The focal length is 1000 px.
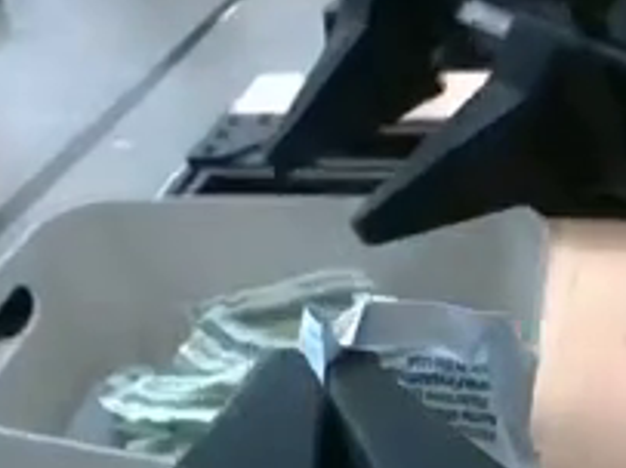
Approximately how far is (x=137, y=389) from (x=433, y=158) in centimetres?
14.5

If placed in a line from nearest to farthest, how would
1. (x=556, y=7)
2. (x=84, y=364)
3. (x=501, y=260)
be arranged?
(x=556, y=7), (x=501, y=260), (x=84, y=364)

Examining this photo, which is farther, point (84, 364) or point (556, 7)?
point (84, 364)

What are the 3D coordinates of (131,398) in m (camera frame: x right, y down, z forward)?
(-0.065, 0.058, 0.348)

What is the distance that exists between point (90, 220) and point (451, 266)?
0.14m

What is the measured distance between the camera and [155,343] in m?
0.41

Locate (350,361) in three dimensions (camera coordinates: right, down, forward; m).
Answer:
(0.004, 0.013, 0.104)

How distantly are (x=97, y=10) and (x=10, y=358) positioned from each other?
3.79 m

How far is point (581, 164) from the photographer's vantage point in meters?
0.29

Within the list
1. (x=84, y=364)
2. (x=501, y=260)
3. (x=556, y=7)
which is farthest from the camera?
(x=84, y=364)

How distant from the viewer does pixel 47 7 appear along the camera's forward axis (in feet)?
13.49

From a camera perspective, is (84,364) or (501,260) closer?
(501,260)

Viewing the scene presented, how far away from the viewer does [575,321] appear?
0.43m

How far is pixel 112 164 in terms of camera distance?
262.0 cm

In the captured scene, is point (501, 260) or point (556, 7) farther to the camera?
point (501, 260)

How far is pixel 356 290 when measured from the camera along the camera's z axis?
371 millimetres

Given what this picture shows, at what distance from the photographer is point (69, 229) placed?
395 millimetres

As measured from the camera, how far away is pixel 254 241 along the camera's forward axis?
1.258 feet

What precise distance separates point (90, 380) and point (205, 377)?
7.8 centimetres

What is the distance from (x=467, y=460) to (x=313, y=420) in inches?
0.56

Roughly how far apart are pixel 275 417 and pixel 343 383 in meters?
0.01

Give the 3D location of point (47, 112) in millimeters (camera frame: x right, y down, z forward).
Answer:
(-827, -378, 3050)

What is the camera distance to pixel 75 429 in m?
0.39
